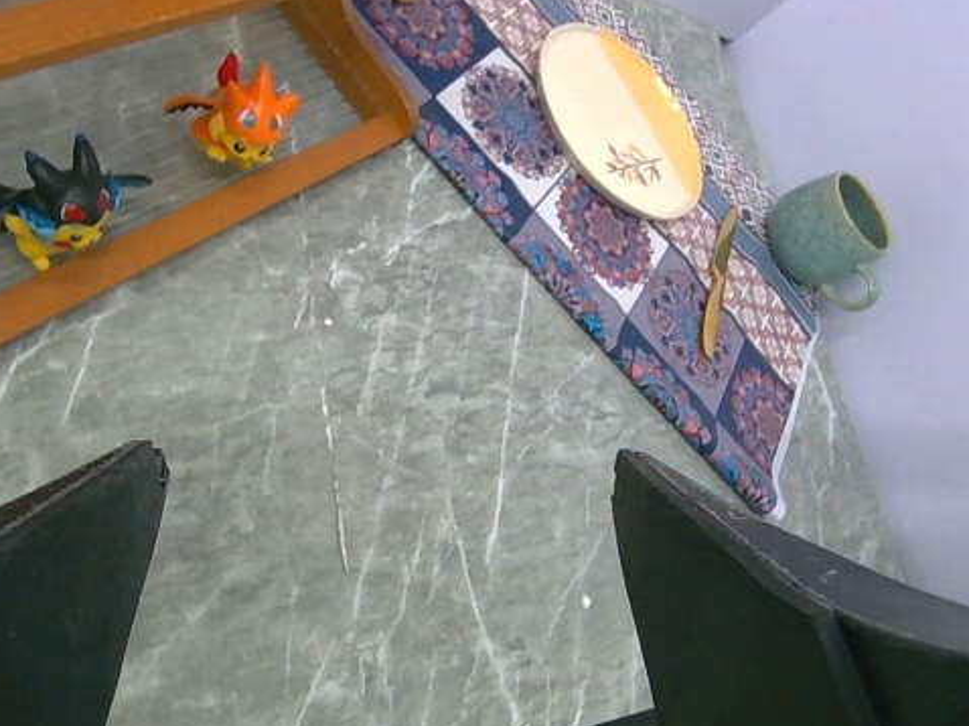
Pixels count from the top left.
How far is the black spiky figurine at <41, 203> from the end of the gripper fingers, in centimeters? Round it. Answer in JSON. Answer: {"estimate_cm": 25}
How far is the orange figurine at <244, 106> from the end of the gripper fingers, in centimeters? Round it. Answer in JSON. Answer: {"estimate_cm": 31}
